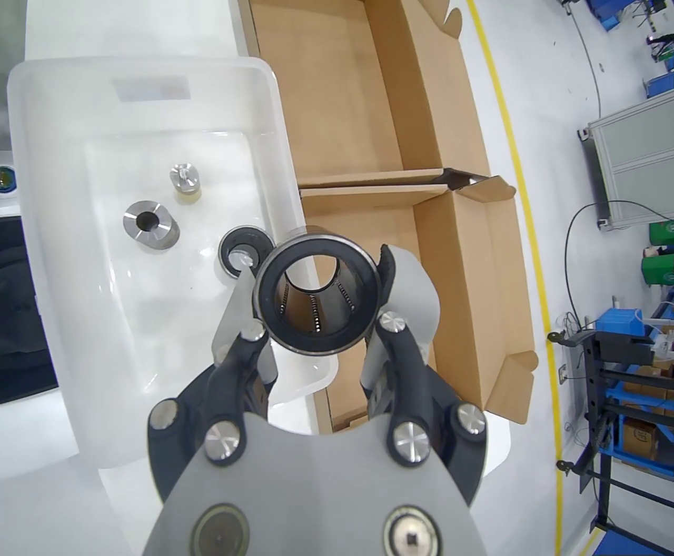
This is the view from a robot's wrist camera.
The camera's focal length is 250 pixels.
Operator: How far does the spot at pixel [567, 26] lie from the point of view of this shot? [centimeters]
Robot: 234.0 cm
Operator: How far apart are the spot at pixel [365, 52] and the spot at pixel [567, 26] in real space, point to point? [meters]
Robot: 3.986 m
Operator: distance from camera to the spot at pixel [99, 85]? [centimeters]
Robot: 19.0 cm
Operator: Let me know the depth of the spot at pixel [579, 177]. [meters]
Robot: 1.990 m
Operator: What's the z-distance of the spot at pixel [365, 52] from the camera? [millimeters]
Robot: 371 mm
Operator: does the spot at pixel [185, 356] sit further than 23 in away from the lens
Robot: no
